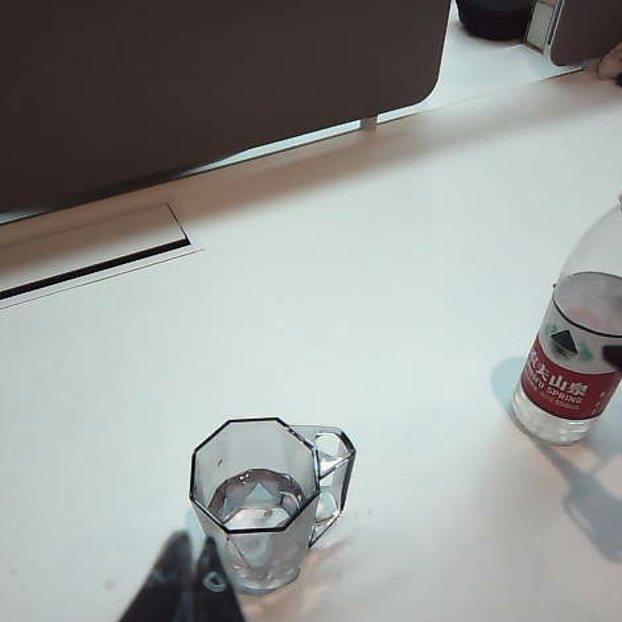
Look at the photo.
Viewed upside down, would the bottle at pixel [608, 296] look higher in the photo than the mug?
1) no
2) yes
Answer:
1
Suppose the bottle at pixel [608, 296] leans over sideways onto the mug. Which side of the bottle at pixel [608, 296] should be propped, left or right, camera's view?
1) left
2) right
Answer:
1
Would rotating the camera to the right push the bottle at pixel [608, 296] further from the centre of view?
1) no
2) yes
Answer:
1
